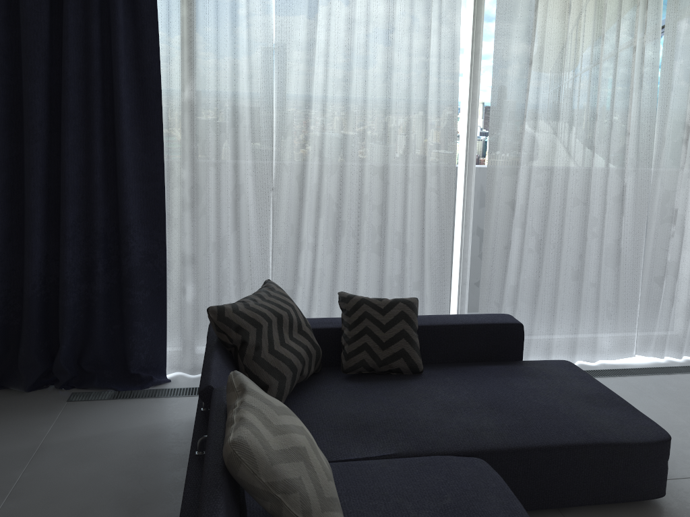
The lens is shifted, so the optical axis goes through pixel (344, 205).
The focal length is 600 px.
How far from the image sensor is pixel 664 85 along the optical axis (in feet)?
12.3

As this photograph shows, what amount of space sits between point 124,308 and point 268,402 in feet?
6.13

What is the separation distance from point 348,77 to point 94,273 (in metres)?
1.79

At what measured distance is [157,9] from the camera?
3.17m

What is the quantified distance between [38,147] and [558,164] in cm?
300

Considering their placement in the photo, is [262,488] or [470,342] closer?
[262,488]

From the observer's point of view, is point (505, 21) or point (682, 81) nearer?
point (505, 21)

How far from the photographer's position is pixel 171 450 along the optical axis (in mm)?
2724

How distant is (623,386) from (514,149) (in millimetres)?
1566

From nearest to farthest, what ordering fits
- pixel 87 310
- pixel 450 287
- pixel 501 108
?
1. pixel 87 310
2. pixel 501 108
3. pixel 450 287

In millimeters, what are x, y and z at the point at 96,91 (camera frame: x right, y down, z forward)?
(-1314, -605, 3151)

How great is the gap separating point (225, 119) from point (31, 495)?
2020 millimetres

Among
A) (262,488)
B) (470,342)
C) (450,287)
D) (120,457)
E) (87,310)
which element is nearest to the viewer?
(262,488)

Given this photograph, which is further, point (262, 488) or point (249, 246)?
point (249, 246)

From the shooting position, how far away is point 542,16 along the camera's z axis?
3.55 metres

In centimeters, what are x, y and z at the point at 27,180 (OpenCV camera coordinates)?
(-167, -13, 312)

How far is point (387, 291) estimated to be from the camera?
3669 mm

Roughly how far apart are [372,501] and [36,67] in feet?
8.62

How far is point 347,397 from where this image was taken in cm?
256

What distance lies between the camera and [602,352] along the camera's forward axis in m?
3.93

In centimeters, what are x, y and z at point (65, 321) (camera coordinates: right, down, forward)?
(-152, 63, 324)

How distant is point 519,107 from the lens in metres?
3.56

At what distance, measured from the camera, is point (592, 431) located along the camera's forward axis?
239cm
